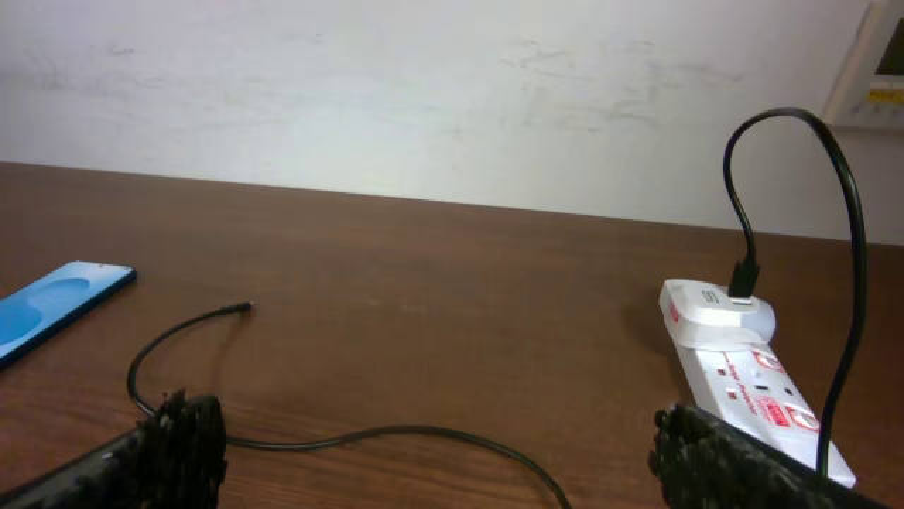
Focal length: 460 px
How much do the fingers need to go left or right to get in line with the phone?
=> left: 34.4 centimeters
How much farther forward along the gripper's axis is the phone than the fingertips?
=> 25.5 centimeters
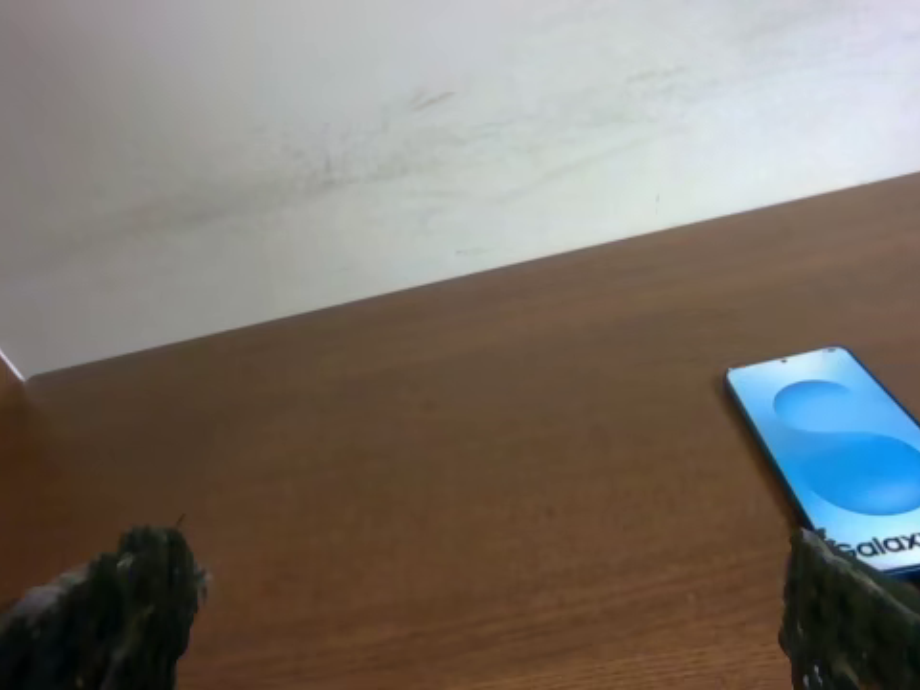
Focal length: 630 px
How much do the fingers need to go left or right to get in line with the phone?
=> right: 17.6 centimeters
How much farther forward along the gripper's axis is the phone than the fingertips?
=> 15.2 centimeters
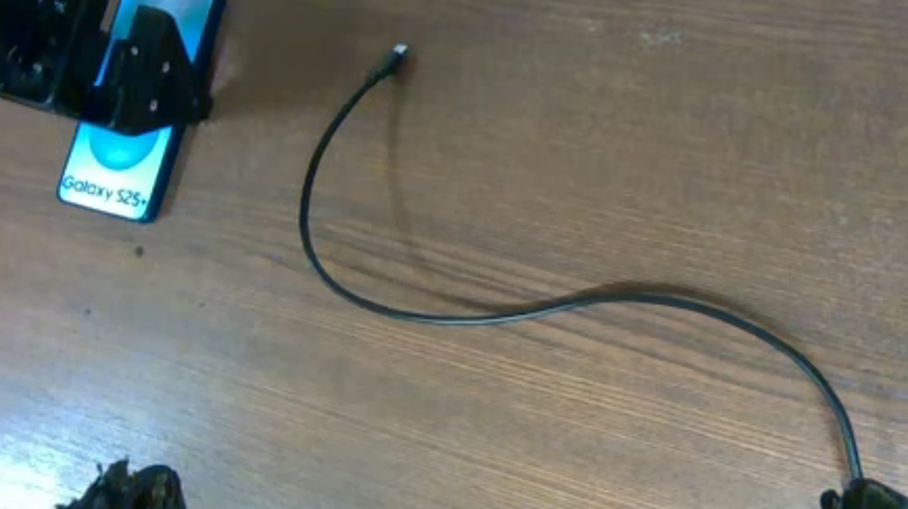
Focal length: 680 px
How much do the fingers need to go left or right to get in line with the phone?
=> left: 24.9 centimeters
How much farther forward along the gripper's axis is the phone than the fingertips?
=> 33.2 centimeters
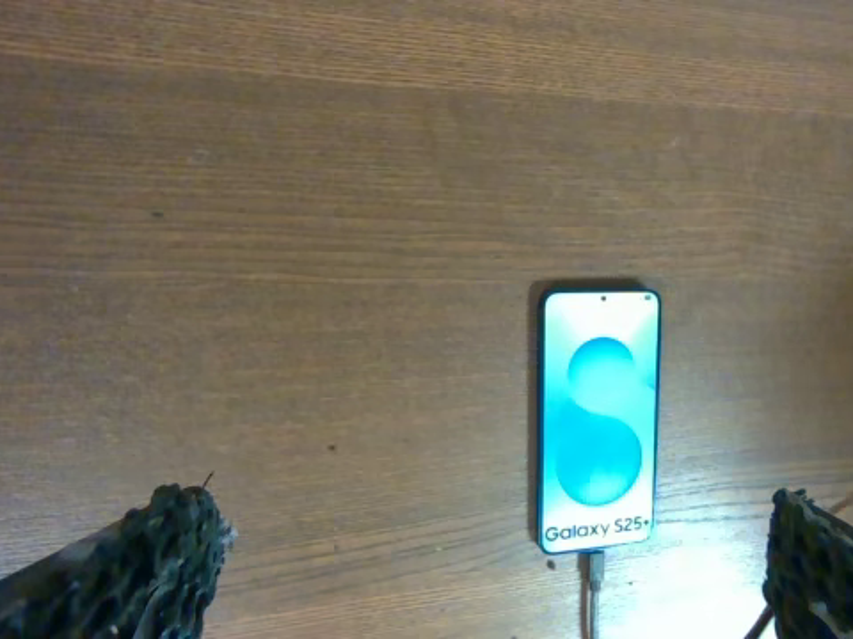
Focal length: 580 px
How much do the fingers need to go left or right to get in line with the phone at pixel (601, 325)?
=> right: 5.6 centimeters
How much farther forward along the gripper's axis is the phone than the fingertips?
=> 23.1 centimeters
